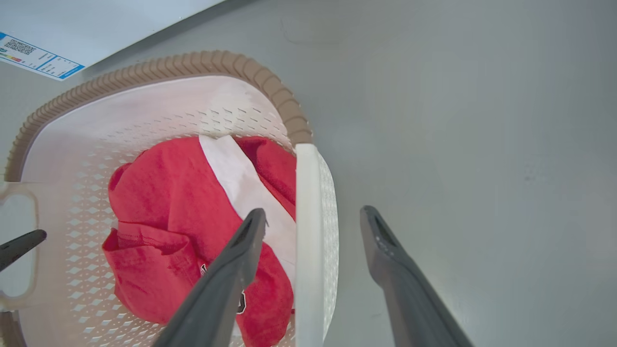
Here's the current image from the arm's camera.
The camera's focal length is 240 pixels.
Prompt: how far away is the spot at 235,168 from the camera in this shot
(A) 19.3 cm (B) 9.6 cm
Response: A

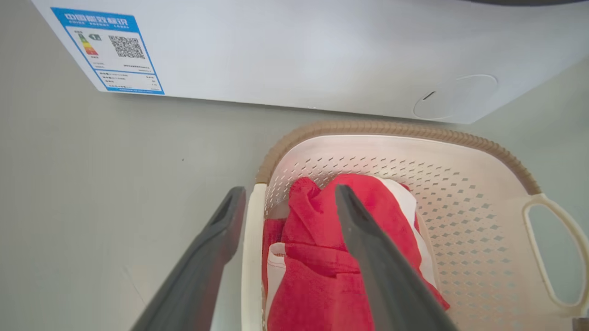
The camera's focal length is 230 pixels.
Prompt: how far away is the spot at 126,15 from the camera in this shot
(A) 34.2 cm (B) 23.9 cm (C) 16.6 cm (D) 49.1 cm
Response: C

